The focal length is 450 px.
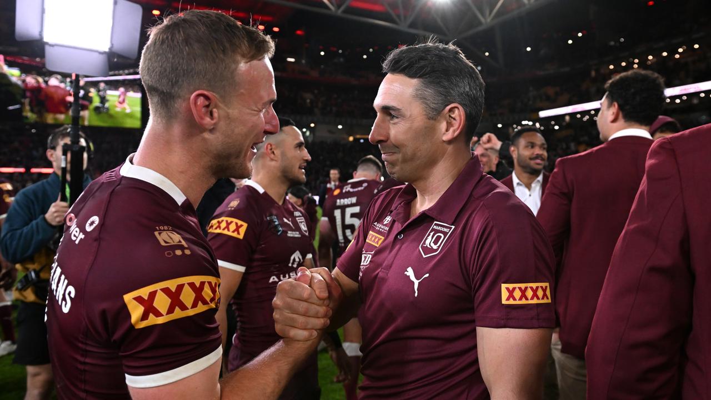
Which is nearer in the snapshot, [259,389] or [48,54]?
[259,389]

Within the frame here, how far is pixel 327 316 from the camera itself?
161 cm

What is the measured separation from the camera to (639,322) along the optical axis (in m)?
1.12

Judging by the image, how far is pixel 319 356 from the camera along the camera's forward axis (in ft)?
17.2

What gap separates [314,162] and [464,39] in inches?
449

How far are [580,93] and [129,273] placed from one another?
28.8 meters

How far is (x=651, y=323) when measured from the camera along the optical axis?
1.11 m

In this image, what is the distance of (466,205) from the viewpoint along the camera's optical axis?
1527mm

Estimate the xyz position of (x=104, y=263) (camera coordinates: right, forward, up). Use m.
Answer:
(-0.59, 1.06, -0.15)

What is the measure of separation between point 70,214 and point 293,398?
6.24 ft

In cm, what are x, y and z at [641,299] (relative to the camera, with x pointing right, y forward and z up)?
(71, 112, -24)

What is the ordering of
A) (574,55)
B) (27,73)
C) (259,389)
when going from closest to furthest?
(259,389)
(27,73)
(574,55)

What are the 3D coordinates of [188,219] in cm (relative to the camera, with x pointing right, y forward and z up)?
(-48, 132, -6)

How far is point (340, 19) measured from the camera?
2666cm

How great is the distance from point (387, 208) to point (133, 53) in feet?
5.37

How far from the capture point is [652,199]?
1.11 meters

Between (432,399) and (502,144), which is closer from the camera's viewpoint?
(432,399)

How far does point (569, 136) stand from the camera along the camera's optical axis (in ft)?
86.1

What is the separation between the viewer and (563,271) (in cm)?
272

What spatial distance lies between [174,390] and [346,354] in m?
3.03

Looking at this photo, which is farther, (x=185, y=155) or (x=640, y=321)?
(x=185, y=155)

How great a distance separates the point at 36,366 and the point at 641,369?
3467mm

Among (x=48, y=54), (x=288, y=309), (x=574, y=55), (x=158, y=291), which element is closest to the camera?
(x=158, y=291)
